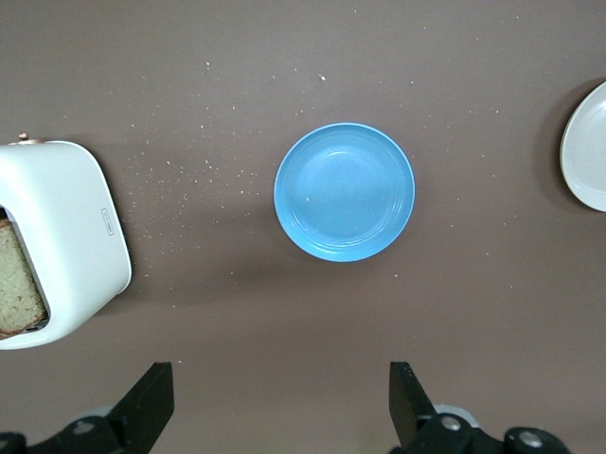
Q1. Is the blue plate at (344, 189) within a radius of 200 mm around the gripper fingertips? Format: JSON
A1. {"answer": false}

